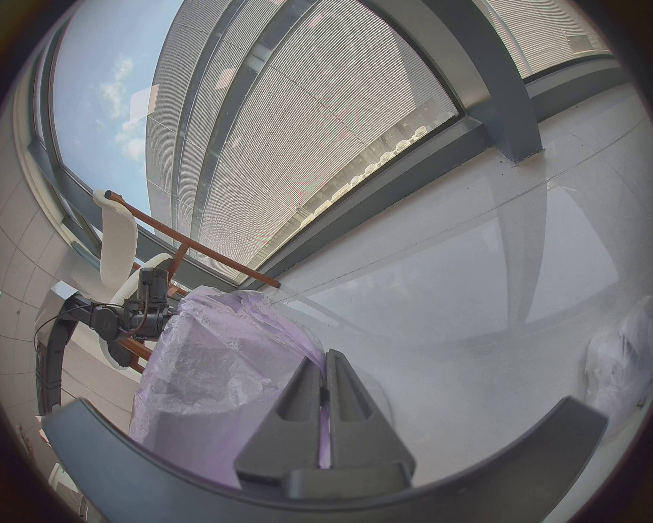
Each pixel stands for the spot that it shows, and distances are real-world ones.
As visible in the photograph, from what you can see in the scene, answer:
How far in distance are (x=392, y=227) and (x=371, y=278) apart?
0.115 meters

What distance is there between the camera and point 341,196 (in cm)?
49.1

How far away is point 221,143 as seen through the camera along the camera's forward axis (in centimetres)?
41.2

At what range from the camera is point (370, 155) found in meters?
0.384

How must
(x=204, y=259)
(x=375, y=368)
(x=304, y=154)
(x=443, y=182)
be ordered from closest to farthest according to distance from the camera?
1. (x=375, y=368)
2. (x=443, y=182)
3. (x=304, y=154)
4. (x=204, y=259)

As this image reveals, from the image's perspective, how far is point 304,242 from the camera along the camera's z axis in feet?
1.843

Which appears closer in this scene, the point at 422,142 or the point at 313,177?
the point at 422,142

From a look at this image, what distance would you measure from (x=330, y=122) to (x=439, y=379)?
50.3cm

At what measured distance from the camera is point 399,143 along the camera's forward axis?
342 mm

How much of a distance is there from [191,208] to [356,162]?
732mm

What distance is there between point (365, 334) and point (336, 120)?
44.4 cm

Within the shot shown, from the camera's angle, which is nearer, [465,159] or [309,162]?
[465,159]

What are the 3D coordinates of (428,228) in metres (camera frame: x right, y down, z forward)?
(0.176, -0.059, 0.272)

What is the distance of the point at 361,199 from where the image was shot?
40.3 centimetres

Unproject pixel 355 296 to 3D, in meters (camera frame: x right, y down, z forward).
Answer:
(0.059, 0.065, 0.334)

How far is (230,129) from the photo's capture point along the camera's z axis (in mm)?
372

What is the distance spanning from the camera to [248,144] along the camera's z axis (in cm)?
40.9

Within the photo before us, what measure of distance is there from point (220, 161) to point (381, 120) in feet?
1.579

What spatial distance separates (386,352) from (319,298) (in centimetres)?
22.7

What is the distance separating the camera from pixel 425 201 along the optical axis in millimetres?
303

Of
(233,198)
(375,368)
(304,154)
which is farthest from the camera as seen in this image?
(233,198)

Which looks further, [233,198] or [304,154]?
[233,198]

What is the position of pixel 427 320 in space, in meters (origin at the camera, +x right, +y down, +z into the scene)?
(0.133, 0.075, 0.206)
